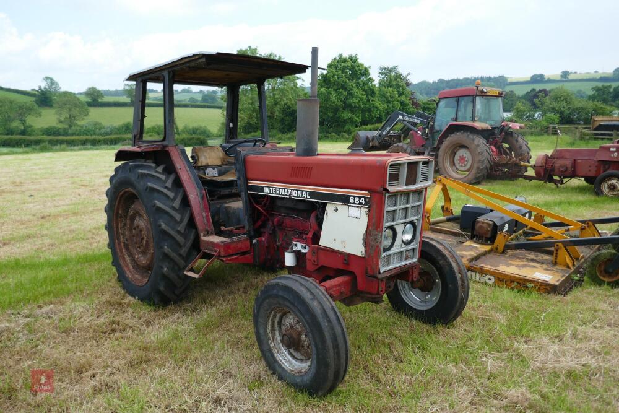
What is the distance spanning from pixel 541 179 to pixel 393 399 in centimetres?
872

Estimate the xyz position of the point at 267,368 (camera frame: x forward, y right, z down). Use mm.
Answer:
(3041, -303, 1158)

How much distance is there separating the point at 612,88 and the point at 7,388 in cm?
5263

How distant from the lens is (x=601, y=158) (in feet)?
28.7

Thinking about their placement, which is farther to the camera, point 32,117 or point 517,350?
point 32,117

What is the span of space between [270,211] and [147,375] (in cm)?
158

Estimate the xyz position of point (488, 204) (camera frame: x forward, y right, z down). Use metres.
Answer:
(4.92, 2.07, -0.02)

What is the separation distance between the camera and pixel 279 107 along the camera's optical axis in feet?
30.3

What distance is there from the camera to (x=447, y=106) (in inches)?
460

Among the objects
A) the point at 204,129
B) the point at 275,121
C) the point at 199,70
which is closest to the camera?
the point at 199,70

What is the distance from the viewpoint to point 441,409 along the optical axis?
8.49 feet

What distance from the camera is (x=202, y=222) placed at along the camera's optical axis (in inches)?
150

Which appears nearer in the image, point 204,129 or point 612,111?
point 204,129

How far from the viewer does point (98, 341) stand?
347 cm

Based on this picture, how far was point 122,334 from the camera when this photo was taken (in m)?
3.56

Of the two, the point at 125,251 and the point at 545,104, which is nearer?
the point at 125,251

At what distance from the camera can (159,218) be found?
3.75 metres

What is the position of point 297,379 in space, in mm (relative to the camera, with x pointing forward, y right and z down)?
(2762, -78, 1120)

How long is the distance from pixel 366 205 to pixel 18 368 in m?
2.76

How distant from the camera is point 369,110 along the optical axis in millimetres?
36344

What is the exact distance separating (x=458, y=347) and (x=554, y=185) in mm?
8899

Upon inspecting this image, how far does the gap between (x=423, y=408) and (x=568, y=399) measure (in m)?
0.90

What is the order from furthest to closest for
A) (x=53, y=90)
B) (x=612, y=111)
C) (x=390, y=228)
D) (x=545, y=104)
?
(x=53, y=90) > (x=545, y=104) > (x=612, y=111) > (x=390, y=228)
